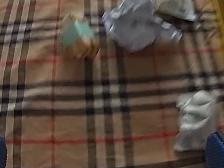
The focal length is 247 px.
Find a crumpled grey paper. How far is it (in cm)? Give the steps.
Pixel: (133, 22)
Edges: (117, 43), (155, 14)
Size in pixels = √((155 − 117)² + (43 − 14)²) = 48 px
Physical size ≈ 4.9 cm
Distance = focal length × physical size / size in pixels = 247 × 4.9 / 48 = 25.2 cm
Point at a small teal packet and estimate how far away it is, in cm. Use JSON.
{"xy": [79, 40], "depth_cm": 24.0}
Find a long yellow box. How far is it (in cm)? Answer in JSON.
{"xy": [223, 18], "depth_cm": 26.6}
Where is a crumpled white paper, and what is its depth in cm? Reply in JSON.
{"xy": [195, 122], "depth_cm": 20.1}
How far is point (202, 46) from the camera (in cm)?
26.2
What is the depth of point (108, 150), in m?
0.21
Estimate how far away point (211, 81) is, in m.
0.24
